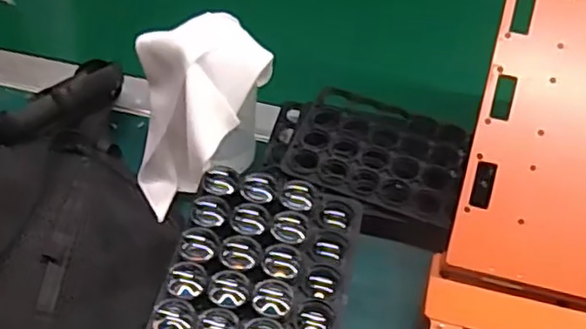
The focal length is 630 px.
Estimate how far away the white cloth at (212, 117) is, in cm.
44.4
